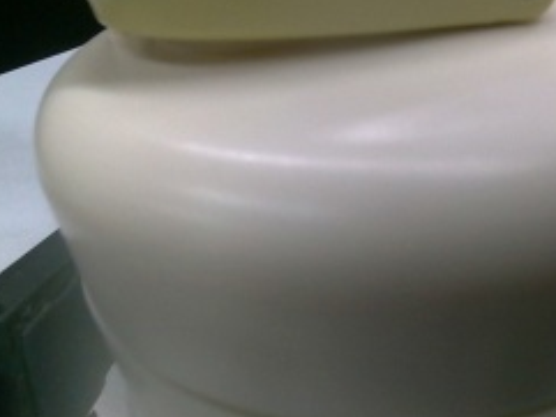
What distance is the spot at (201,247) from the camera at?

Depth: 0.048 metres.

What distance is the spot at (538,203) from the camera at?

Depth: 0.043 metres.

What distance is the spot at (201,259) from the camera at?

Depth: 0.048 metres.

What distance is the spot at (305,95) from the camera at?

Depth: 0.053 metres.

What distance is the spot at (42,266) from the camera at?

Depth: 0.072 metres.

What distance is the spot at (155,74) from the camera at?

Depth: 0.059 metres.

